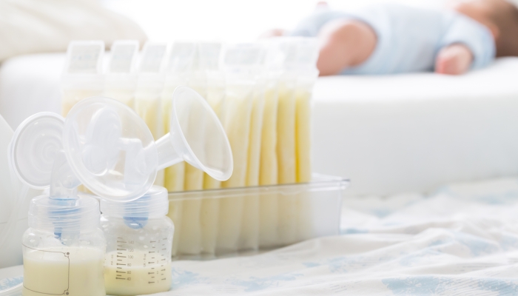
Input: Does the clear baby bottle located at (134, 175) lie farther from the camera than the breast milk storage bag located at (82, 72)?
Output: No
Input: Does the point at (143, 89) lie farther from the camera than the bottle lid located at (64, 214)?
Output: Yes
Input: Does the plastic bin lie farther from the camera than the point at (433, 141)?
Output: No
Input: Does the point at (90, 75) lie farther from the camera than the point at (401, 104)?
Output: No
